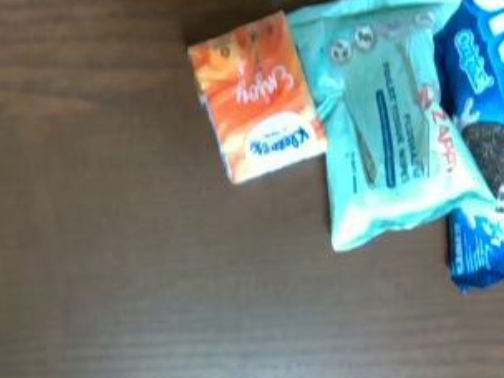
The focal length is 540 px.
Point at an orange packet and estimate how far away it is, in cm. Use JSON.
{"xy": [256, 95], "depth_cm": 27.1}
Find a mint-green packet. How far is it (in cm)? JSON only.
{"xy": [402, 169], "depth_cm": 25.8}
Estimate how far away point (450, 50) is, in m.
0.268
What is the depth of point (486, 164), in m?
0.262
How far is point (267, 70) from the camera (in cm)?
26.9
